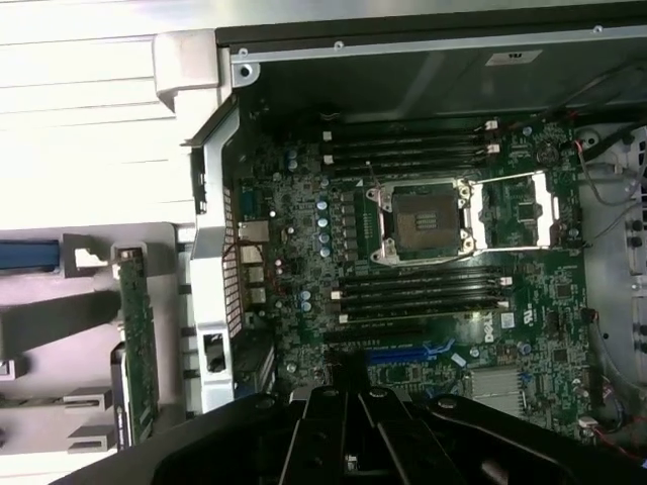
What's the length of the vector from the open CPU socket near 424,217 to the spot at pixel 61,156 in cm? about 34.3 cm
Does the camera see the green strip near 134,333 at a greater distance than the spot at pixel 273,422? yes
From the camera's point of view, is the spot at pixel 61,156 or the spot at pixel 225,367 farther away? the spot at pixel 61,156
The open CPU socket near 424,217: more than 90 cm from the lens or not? no
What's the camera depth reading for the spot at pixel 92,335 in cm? about 36.4 cm
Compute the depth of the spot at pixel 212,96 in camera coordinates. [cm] about 20.7 cm
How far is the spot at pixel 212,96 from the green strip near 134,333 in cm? about 19.5 cm
